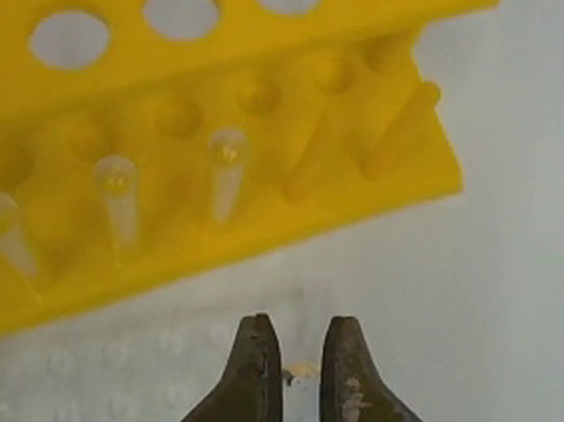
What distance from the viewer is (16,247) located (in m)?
0.218

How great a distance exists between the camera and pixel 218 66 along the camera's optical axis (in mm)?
221

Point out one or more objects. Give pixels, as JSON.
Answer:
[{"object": "clear dimpled sheet", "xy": [70, 397]}, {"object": "yellow tube rack", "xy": [70, 58]}]

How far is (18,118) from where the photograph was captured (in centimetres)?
20.9

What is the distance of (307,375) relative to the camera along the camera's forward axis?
0.283m

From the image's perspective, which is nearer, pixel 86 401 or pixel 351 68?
pixel 86 401

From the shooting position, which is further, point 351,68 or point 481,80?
point 481,80

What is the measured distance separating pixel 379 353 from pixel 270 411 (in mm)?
198

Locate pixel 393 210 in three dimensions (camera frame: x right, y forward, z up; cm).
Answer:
(4.5, 30.9, 0.0)

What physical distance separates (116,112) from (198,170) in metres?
0.037

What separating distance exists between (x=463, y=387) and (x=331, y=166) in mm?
99

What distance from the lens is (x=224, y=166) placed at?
0.726 ft

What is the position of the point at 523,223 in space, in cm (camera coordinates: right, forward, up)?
(10.0, 31.6, -0.5)

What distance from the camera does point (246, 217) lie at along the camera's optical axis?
287 millimetres

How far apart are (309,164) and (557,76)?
0.130 metres

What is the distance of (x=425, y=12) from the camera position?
23.4 centimetres

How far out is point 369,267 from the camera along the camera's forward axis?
302mm
